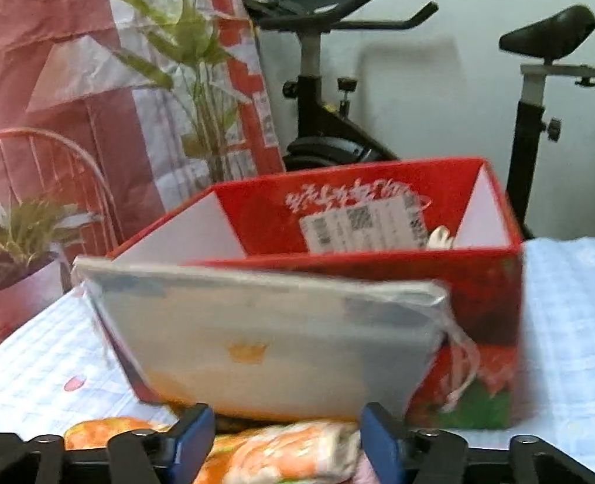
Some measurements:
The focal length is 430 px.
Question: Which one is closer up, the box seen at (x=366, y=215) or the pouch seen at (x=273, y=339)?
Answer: pouch

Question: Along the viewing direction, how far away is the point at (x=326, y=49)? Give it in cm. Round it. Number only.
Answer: 138

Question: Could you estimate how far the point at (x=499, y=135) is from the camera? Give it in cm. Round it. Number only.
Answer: 117

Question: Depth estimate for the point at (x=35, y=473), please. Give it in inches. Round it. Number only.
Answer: 3

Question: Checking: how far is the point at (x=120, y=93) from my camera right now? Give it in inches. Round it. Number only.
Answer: 31

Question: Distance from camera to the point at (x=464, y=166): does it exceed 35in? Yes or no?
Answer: no

